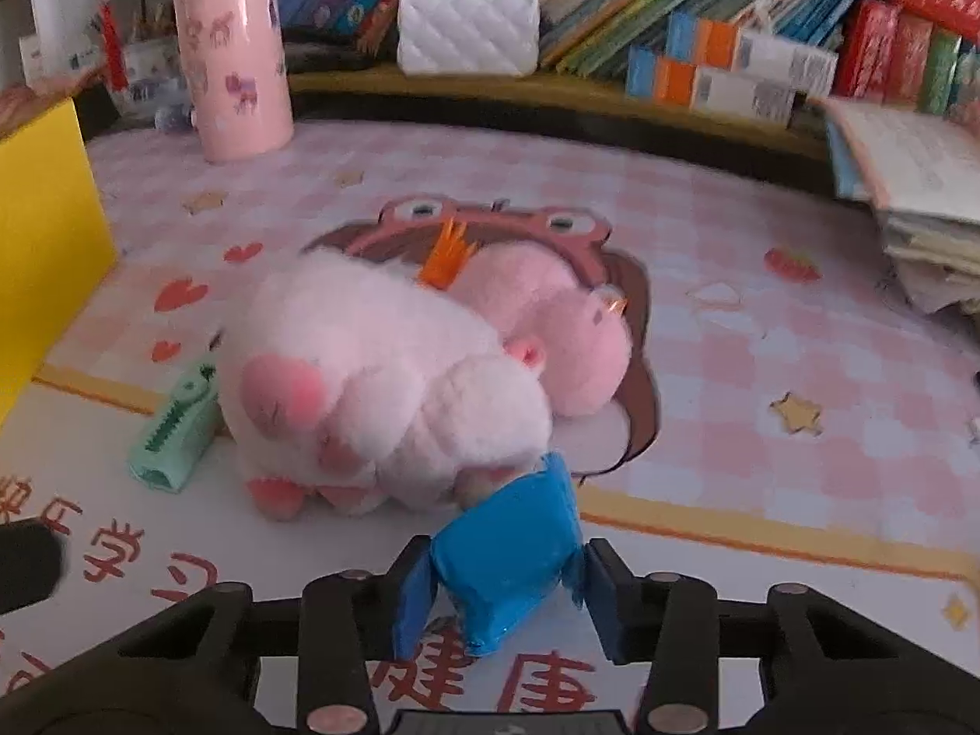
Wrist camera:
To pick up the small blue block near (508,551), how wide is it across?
3.6 cm
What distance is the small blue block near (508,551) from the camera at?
13.3 cm
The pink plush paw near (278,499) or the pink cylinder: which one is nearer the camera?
the pink plush paw
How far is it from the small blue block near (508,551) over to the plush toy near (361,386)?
5.6 cm
